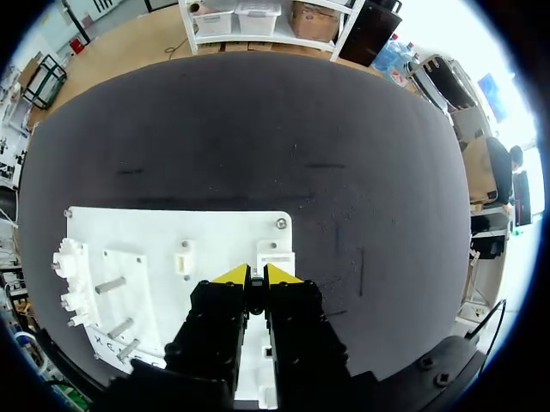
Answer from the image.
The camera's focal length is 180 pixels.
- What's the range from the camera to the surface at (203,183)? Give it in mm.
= 164
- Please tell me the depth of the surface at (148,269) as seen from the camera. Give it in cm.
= 14.0
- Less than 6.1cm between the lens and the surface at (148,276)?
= no
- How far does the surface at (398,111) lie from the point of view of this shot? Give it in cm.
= 20.3
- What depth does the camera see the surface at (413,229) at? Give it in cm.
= 17.9
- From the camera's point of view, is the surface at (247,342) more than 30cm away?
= no
